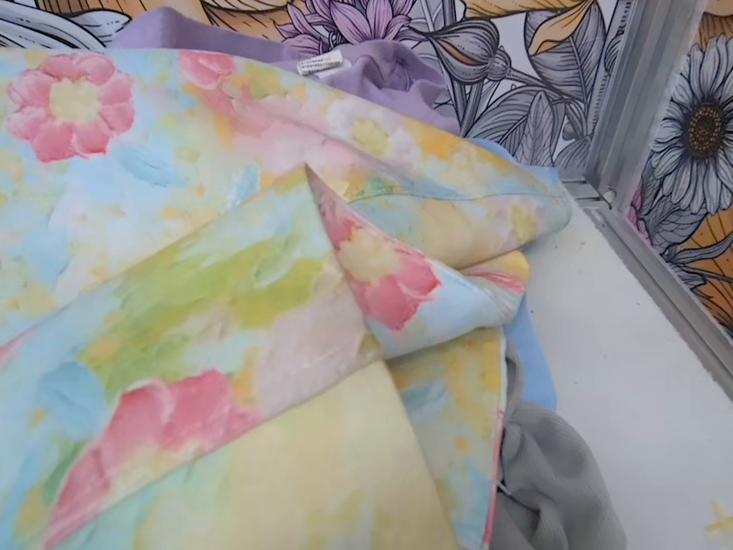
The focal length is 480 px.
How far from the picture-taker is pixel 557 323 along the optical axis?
0.29 metres

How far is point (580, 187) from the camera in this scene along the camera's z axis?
45.1 cm

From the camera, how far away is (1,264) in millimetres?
179

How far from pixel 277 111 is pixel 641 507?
0.24 m

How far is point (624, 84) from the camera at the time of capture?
424 mm

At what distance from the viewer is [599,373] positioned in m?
0.26

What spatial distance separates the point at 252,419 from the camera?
10.2 centimetres

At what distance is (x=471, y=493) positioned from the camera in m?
0.12

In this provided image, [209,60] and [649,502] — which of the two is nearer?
[649,502]

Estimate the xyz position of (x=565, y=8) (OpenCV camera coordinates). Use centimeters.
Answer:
(16.4, -20.1, 40.2)

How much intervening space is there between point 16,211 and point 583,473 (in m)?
0.22

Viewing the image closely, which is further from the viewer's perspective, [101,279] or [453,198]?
[453,198]

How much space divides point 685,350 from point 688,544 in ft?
0.39

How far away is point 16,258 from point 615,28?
449 mm

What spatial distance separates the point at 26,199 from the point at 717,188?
1.411ft

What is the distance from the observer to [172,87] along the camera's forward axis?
0.22 metres

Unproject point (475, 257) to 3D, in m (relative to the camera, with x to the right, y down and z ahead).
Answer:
(0.053, -0.007, 0.230)

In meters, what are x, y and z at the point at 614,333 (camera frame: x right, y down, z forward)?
(0.151, 0.034, 0.282)

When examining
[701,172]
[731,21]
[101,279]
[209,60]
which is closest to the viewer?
[101,279]

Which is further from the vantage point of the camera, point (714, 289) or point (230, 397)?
point (714, 289)

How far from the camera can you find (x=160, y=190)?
0.665ft

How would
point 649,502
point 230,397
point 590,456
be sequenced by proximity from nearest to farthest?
point 230,397, point 590,456, point 649,502

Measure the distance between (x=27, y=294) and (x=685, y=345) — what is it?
325 millimetres
